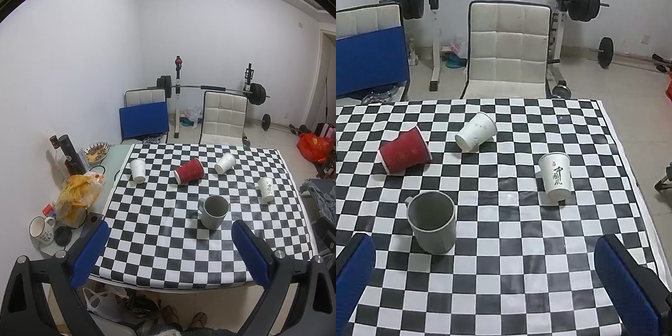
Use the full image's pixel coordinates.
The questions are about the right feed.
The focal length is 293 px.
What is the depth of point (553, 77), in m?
2.26
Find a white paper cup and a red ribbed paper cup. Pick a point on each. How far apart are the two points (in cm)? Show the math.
White paper cup: pixel (476, 131), depth ≈ 69.4 cm
Red ribbed paper cup: pixel (405, 150), depth ≈ 63.7 cm
Gap across the image ≈ 16.4 cm
Depth gap = 69.4 - 63.7 = 5.7 cm
Total distance = √(gap across the image² + depth gap²) = √(16.4² + 5.7²) = 17.4 cm
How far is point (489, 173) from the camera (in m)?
0.68
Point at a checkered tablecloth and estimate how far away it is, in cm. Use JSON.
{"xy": [487, 285], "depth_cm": 49.2}
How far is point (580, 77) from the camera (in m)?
2.36
